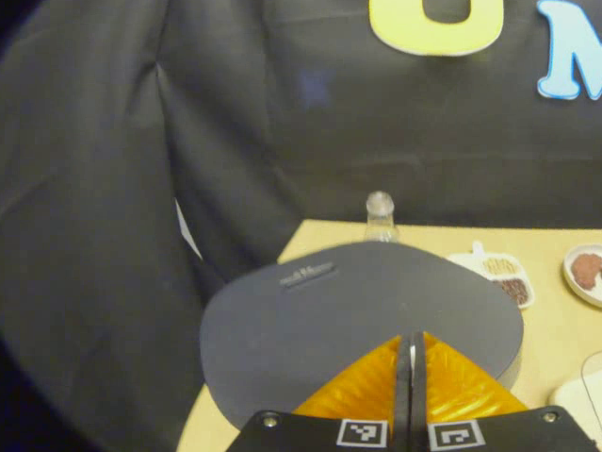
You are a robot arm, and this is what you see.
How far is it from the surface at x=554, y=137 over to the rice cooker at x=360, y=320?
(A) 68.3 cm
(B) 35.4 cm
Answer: A
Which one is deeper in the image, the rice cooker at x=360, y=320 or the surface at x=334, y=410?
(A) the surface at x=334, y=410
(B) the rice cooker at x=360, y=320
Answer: B
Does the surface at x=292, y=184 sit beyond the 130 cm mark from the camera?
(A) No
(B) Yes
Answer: A
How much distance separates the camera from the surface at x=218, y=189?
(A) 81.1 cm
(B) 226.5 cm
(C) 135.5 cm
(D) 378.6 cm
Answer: A
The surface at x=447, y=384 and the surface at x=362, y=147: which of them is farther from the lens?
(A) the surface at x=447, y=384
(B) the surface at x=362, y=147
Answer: B
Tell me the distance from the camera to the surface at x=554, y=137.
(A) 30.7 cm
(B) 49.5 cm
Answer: B
